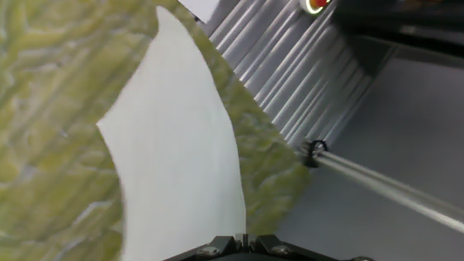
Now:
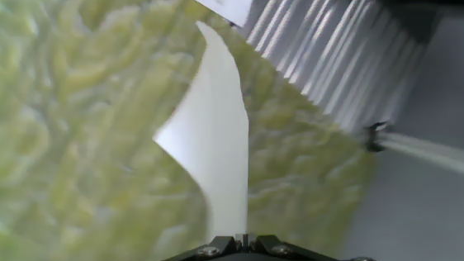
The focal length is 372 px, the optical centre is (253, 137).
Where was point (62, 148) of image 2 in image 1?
[3, 100]
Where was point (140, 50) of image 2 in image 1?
[102, 22]
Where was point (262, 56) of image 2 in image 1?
[222, 55]
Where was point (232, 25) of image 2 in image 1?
[197, 19]
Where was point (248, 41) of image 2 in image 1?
[210, 38]
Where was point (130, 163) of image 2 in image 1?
[70, 130]
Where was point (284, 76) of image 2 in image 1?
[240, 79]
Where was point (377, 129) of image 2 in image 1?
[316, 146]
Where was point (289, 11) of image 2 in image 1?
[253, 19]
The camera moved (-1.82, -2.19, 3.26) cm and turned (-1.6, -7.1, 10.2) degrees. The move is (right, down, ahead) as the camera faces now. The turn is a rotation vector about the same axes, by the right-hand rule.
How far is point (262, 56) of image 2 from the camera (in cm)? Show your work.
Match in image 1: (222, 55)
Lens distortion: small
With the camera's turn undone = (222, 55) rotated by (1.6, 7.1, -10.2) degrees = (253, 47)
Shift in x = 253 - 262 = -9 px, too small to triangulate
Depth by eye ≈ 61.2 cm
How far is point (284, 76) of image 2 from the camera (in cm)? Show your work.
Match in image 1: (240, 79)
Lens distortion: small
With the camera's turn undone = (240, 79) rotated by (1.6, 7.1, -10.2) degrees = (275, 67)
Shift in x = 275 - 284 = -9 px, too small to triangulate
Depth by eye ≈ 64.9 cm
